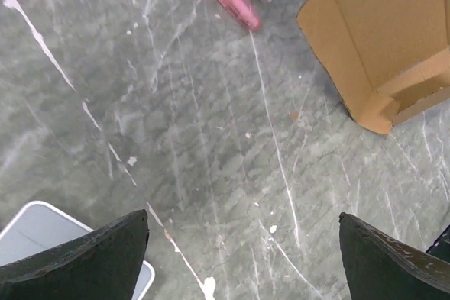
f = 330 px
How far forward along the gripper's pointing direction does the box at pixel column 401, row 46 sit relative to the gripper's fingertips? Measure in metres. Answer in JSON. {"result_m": 0.235}
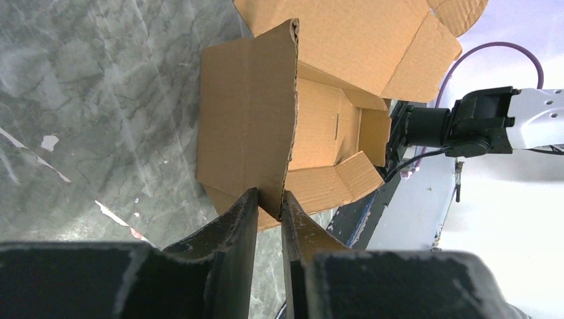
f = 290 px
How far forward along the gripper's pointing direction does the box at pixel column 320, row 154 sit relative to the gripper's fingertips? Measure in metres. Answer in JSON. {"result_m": 0.124}
